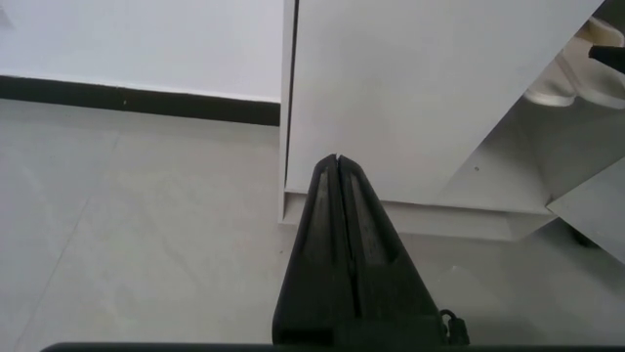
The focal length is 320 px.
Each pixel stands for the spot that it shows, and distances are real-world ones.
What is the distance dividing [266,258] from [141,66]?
1.298 ft

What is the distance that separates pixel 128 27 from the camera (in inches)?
19.51

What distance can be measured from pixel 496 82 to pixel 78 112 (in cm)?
70.7

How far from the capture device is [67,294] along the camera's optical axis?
44.8 centimetres

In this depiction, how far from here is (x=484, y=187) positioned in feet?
1.55

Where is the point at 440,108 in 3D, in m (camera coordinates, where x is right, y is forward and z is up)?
(0.123, 0.300, 0.068)

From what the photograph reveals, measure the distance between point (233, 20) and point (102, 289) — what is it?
44.3 centimetres

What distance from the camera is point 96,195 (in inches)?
21.01

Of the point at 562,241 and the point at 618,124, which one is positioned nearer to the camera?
the point at 618,124

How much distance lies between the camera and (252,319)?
45.7 cm

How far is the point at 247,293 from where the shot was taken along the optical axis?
1.563 ft

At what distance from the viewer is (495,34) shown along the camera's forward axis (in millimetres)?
239

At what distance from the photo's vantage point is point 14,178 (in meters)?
0.54

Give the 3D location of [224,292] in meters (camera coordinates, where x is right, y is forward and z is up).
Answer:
(-0.130, 0.473, -0.168)

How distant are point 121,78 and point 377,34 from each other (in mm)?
520

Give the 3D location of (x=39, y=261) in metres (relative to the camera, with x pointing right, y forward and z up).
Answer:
(-0.404, 0.469, -0.121)

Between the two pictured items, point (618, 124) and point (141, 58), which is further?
point (141, 58)

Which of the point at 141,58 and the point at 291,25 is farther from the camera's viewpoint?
the point at 141,58

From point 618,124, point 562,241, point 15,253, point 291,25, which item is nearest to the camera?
point 291,25

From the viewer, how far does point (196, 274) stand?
0.48 meters

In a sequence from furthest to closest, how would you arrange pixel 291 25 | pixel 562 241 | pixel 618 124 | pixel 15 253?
1. pixel 562 241
2. pixel 15 253
3. pixel 618 124
4. pixel 291 25

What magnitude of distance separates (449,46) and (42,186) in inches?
25.26

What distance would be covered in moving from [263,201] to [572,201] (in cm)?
46.2
